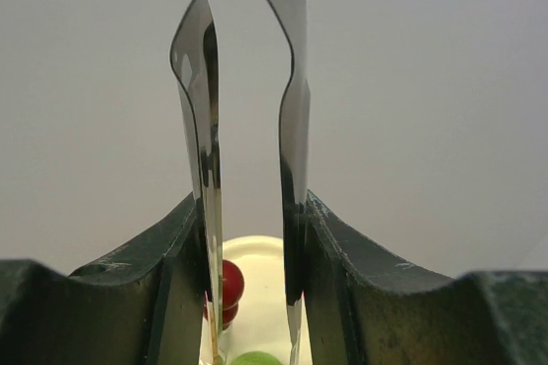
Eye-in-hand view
- Tell me if the red knob near 228,283 is on the left or right side of the fingertips as seen in the image.
A) left
B) right
- A) left
- Hey, the place where the top tier near 266,302 is: how would the red knob near 228,283 have to move to get there, in the camera's left/right, up/down and forward/back?
A) left 24 mm, then down 41 mm, then forward 78 mm
B) left 24 mm, then up 41 mm, then forward 78 mm
C) right 24 mm, then down 41 mm, then forward 78 mm
D) right 24 mm, then up 41 mm, then forward 78 mm
- C) right 24 mm, then down 41 mm, then forward 78 mm
